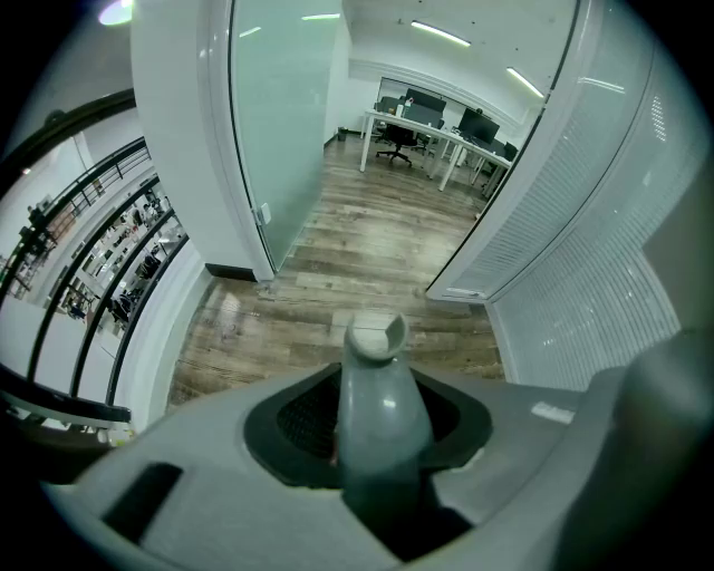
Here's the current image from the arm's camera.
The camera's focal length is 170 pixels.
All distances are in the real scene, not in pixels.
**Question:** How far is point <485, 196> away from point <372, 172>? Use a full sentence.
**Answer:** Point <485, 196> and point <372, 172> sit about 2512 mm from each other.

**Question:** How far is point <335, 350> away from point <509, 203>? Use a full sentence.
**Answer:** Point <335, 350> and point <509, 203> sit about 942 mm from each other.

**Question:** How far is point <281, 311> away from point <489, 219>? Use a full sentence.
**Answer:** Point <281, 311> and point <489, 219> sit about 1026 mm from each other.

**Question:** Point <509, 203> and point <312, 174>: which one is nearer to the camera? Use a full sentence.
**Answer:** For point <509, 203> versus point <312, 174>, closer to the camera is point <509, 203>.

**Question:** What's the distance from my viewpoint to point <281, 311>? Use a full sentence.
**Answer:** The image puts point <281, 311> at a depth of 799 mm.

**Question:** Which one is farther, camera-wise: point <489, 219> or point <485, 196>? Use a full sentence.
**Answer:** Out of point <489, 219> and point <485, 196>, the one further from the camera is point <485, 196>.

